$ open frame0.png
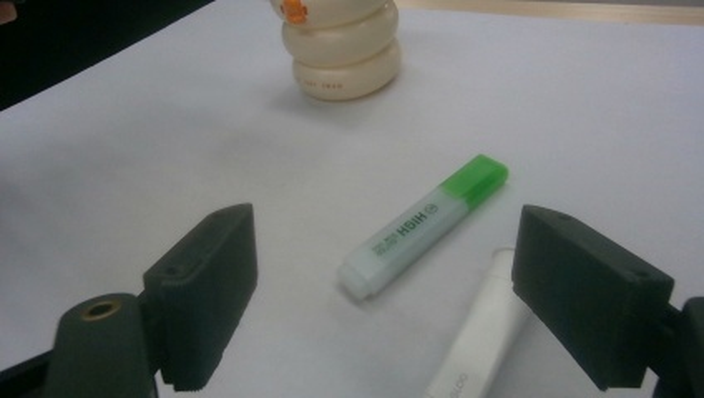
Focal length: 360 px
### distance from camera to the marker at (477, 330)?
about 14.4 centimeters

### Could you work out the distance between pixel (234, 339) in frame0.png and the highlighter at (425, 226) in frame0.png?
about 11.4 centimeters

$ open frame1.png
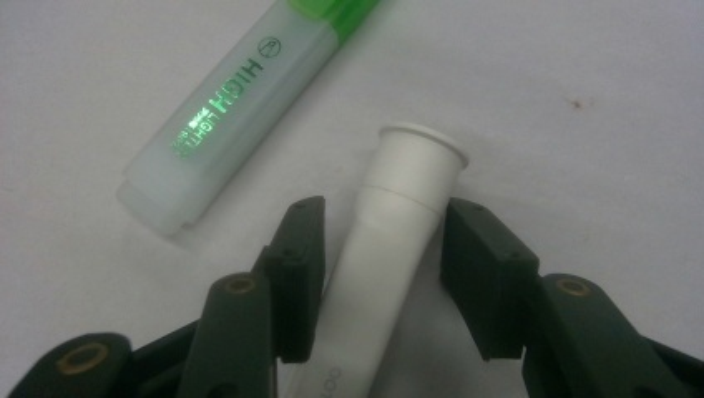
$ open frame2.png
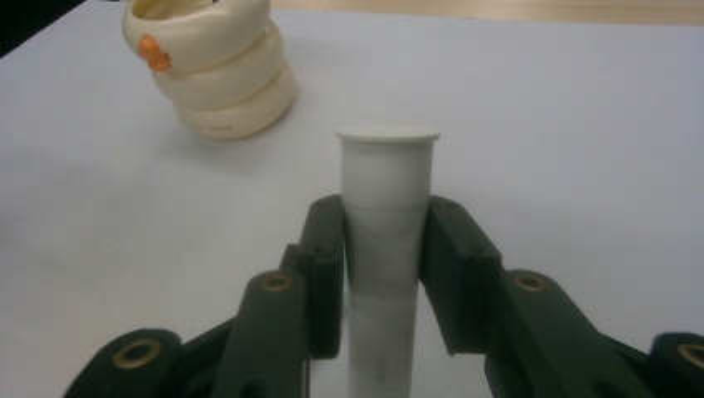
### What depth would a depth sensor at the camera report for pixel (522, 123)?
about 25.7 centimeters

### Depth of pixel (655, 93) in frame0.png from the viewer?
about 25.8 centimeters

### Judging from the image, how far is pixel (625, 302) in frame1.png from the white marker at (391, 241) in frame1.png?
about 7.4 centimeters

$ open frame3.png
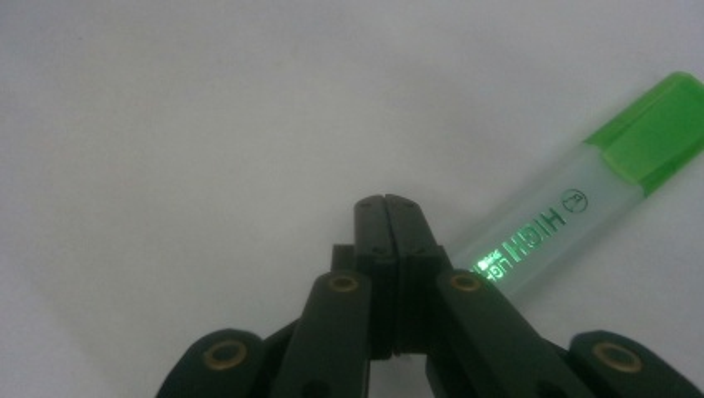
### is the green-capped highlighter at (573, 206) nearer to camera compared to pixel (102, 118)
yes

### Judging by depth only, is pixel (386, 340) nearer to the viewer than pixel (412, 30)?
yes

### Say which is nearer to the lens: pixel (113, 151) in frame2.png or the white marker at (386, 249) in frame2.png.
the white marker at (386, 249) in frame2.png

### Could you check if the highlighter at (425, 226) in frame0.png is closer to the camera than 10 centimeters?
no

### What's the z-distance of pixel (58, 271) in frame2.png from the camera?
about 24.2 centimeters

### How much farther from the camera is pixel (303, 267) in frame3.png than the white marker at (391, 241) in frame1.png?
3.1 centimeters

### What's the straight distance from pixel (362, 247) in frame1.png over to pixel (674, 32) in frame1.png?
about 12.7 centimeters

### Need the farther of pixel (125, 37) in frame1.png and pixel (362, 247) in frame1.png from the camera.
pixel (125, 37) in frame1.png

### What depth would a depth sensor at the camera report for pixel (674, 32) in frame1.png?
about 11.9 centimeters

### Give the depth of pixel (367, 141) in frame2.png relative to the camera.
about 7.2 centimeters

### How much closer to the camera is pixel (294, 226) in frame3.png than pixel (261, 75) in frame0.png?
26.5 centimeters

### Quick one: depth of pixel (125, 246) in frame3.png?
about 12.8 centimeters

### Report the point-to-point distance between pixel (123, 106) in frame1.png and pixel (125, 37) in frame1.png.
about 2.7 centimeters

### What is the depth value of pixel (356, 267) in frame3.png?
about 7.6 centimeters

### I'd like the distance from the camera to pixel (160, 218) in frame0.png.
about 25.6 centimeters

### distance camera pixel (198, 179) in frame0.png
about 28.0 centimeters

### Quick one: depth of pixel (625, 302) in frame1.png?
about 10.4 centimeters

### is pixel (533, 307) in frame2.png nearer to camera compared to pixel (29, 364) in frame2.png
yes

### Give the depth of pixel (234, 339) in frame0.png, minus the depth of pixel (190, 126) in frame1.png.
7.8 centimeters

